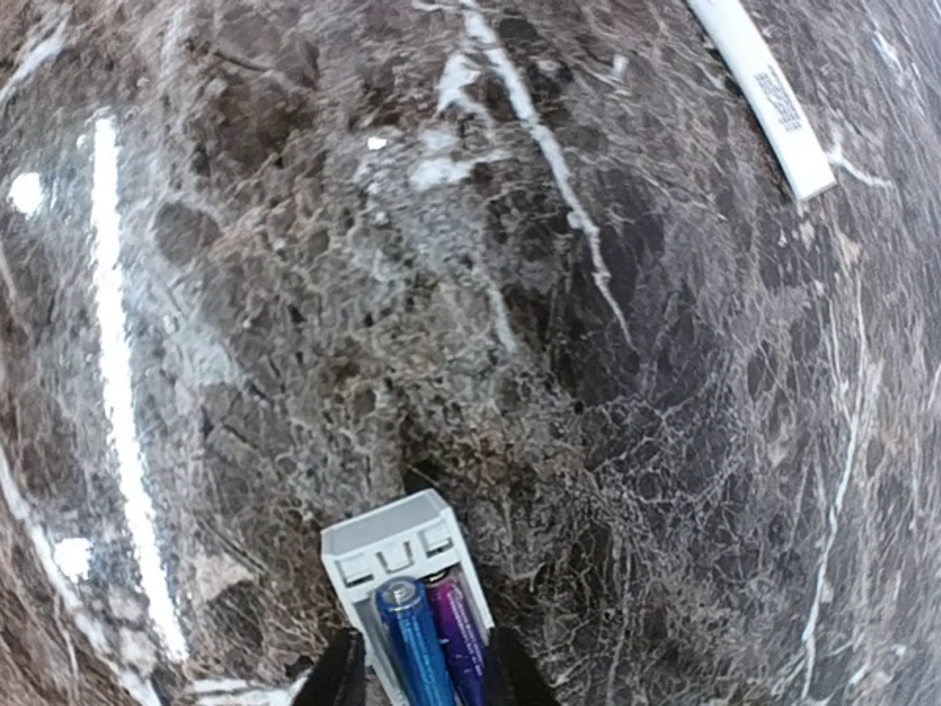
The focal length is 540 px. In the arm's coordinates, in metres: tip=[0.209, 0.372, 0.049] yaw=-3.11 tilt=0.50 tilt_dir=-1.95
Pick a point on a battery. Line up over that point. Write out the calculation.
Battery: at (402, 604)
Where the gripper would land: (417, 630)
Offset right in the picture ≈ -0.003 m
Offset up in the picture ≈ 0.006 m
Picture right, in the arm's axes = (cos(yaw), sin(yaw)) = (cos(-3.11), sin(-3.11)) = (-1.000, -0.032)
Picture up, in the arm's axes = (-sin(yaw), cos(yaw)) = (0.032, -1.000)
Move = offset right · picture right + offset up · picture up = -0.003 · (-1.000, -0.032) + 0.006 · (0.032, -1.000) = (0.003, -0.006) m
Target = tip + move = (0.209, 0.372) + (0.003, -0.006) = (0.212, 0.366) m
Length of the move = √(0.003² + (-0.006)²) = 0.007 m
Lined up to begin with (within 0.02 m)? 0.007 < 0.02, so yes
